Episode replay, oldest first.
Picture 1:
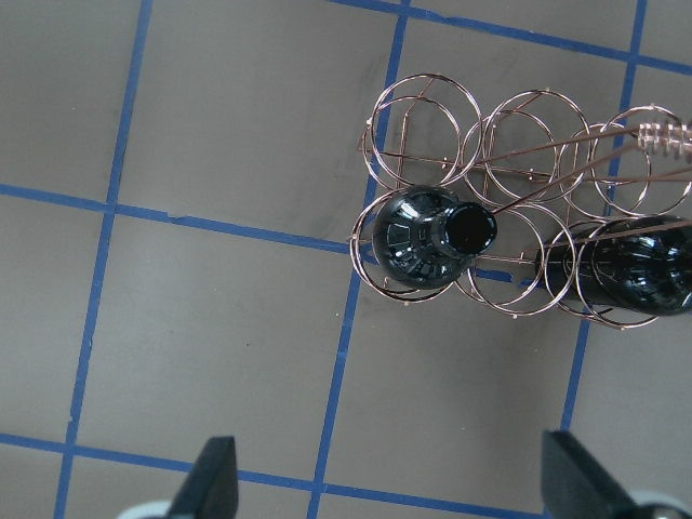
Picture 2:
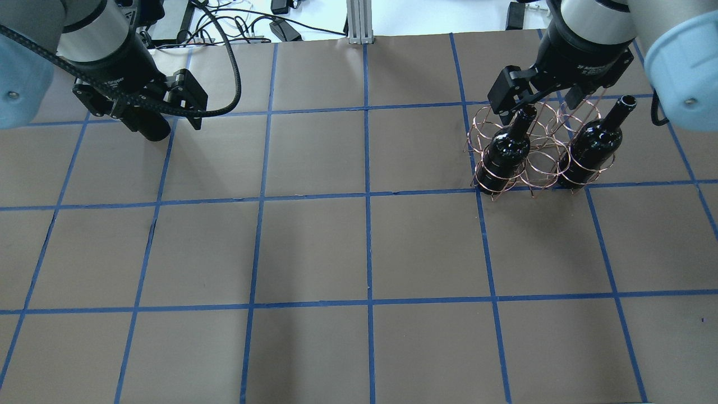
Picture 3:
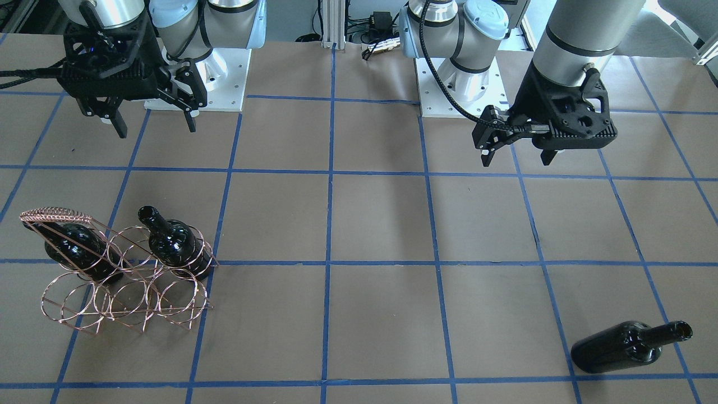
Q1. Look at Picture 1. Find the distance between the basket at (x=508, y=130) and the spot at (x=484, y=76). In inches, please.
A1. 2.3 in

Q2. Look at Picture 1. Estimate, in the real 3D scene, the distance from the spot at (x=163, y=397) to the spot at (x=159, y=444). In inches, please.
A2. 1.9 in

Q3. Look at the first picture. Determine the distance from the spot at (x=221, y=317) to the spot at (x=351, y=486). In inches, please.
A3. 8.4 in

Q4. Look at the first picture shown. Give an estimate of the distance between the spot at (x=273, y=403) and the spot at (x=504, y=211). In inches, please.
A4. 11.6 in

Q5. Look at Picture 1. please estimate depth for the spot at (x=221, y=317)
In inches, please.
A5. 19.2 in

